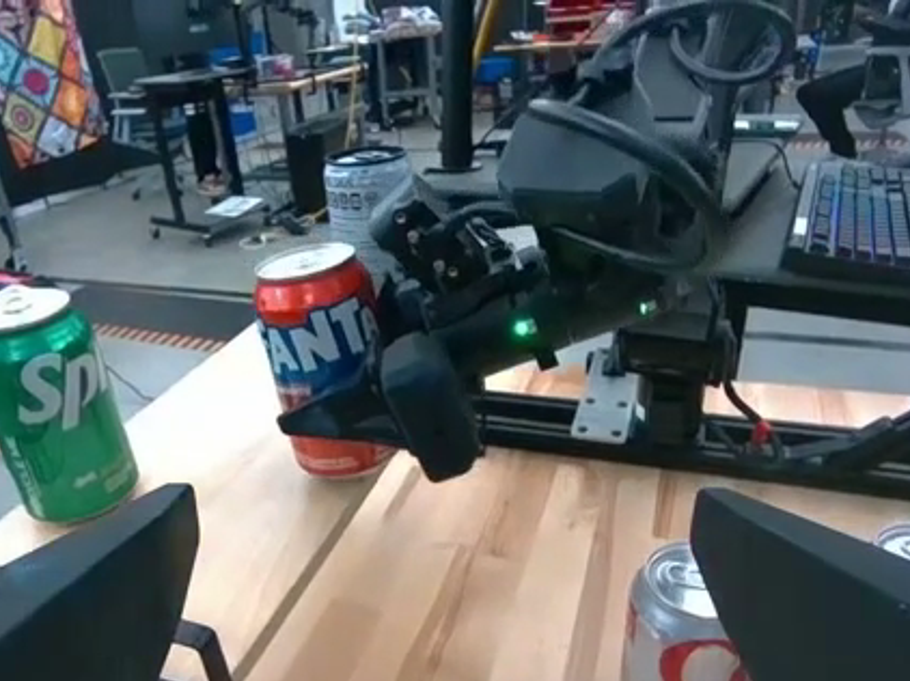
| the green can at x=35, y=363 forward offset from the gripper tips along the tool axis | 233 mm. |
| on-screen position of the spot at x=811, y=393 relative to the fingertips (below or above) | Above. |
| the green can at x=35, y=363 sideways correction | Left: 184 mm. |
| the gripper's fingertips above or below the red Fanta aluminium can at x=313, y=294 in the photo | Below. |
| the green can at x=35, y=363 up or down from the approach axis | Down. |
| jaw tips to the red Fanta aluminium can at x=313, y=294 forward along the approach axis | 251 mm. |
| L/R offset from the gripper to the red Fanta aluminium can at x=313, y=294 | Left: 46 mm. |
